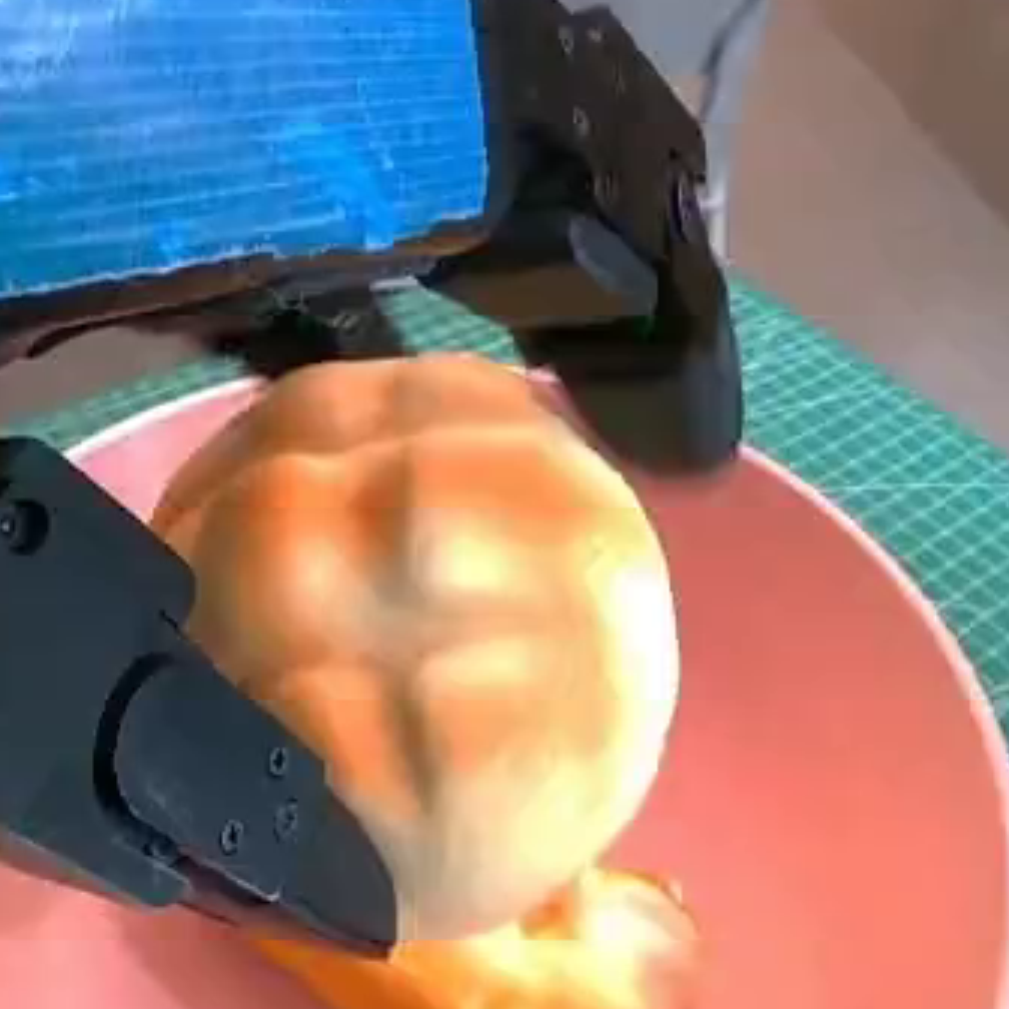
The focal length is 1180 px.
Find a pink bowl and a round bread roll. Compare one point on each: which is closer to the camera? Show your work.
Pink bowl: pixel (845, 953), depth ≈ 20.7 cm
Round bread roll: pixel (433, 578), depth ≈ 12.9 cm
Compare the depths: 12.9 < 20.7
Answer: round bread roll
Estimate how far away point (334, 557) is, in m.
0.13
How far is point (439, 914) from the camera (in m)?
0.13
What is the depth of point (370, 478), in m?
0.14
